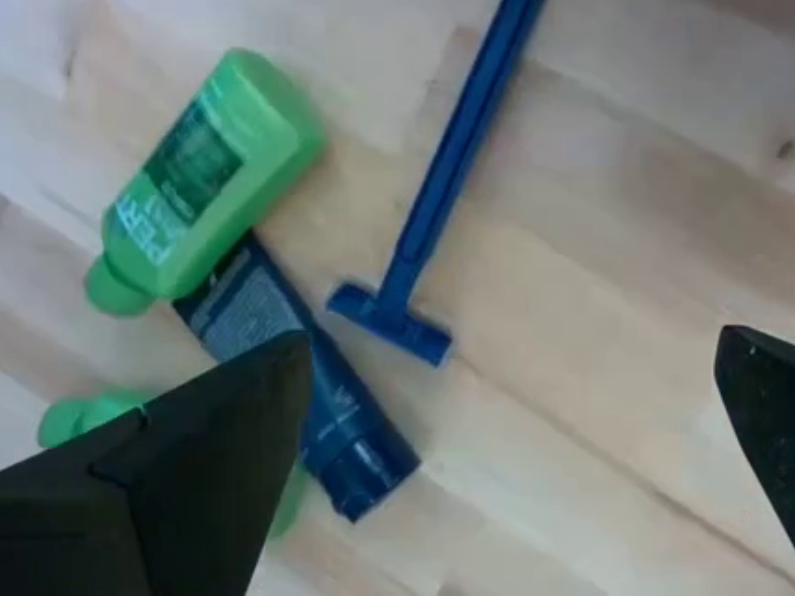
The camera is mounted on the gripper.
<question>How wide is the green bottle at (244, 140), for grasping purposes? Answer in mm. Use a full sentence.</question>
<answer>A grasp on the green bottle at (244, 140) requires a jaw opening of about 35 mm.</answer>
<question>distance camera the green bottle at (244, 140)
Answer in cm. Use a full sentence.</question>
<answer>The green bottle at (244, 140) appears at a camera distance of 16.7 cm.</answer>
